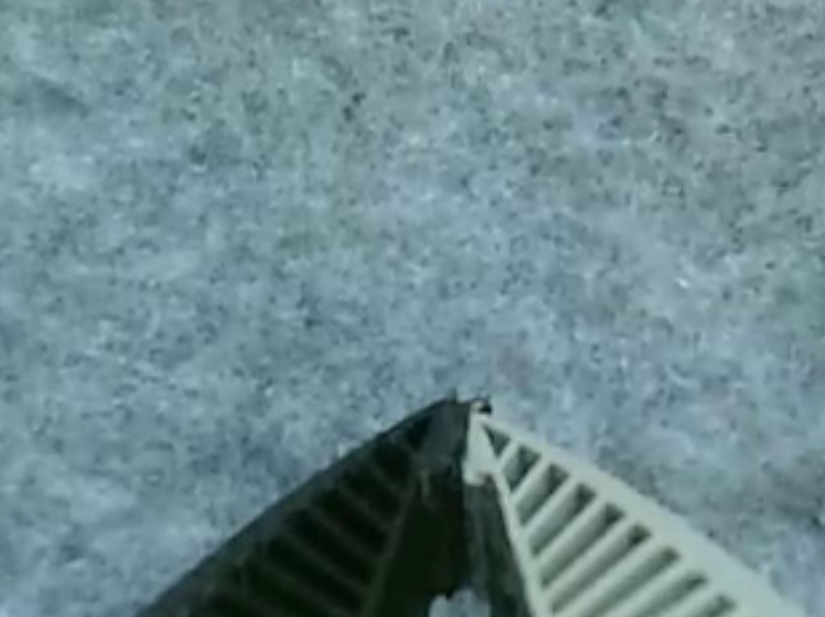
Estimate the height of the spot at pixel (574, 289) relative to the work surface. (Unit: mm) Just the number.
0

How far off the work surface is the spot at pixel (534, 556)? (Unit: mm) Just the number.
28

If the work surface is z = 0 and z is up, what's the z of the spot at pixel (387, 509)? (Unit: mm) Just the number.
17

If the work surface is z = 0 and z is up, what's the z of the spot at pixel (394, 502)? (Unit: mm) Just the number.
17

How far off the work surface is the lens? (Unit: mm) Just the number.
131

